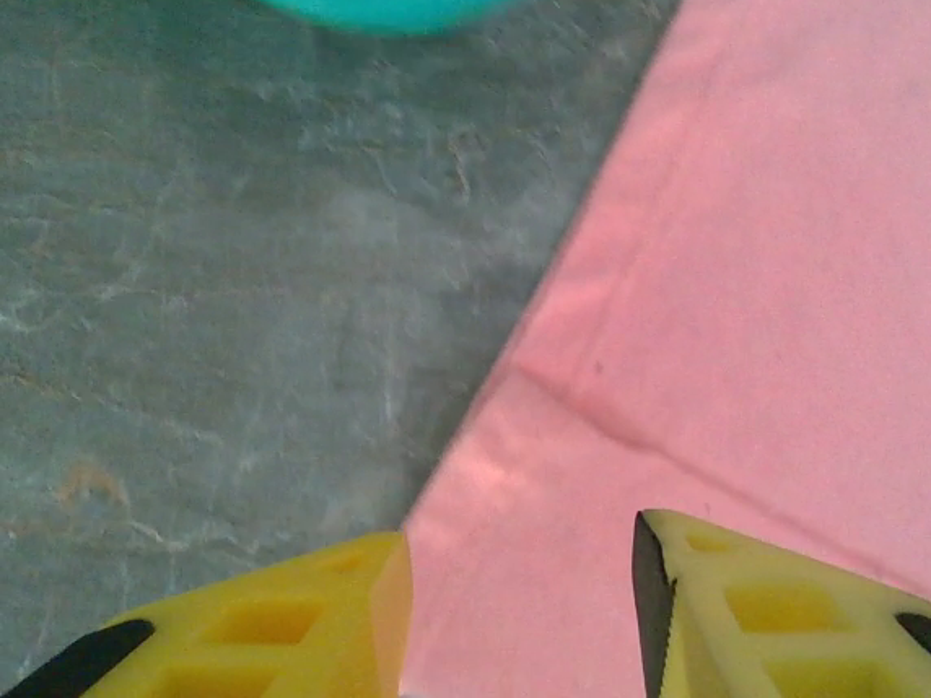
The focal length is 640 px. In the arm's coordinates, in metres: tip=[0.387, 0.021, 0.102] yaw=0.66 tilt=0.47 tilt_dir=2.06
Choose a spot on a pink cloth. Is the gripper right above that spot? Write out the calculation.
Pink cloth: at (814, 243)
Spot straight below the gripper: (498, 434)
Offset right in the picture ≈ 0.094 m
Offset up in the picture ≈ 0.055 m
Picture right, in the arm's axes = (cos(yaw), sin(yaw)) = (cos(0.66), sin(0.66)) = (0.790, 0.613)
Picture up, in the arm's axes = (-sin(yaw), cos(yaw)) = (-0.613, 0.790)
Move = offset right * picture right + offset up * picture up = 0.094 * (0.790, 0.613) + 0.055 * (-0.613, 0.790) = (0.041, 0.101) m
New position = tip + move = (0.387, 0.021) + (0.041, 0.101) = (0.428, 0.122) m
Length of the move = sqrt(0.041^2 + 0.101^2) = 0.109 m
Lined up (within 0.02 m)? 0.109 >= 0.02, so no
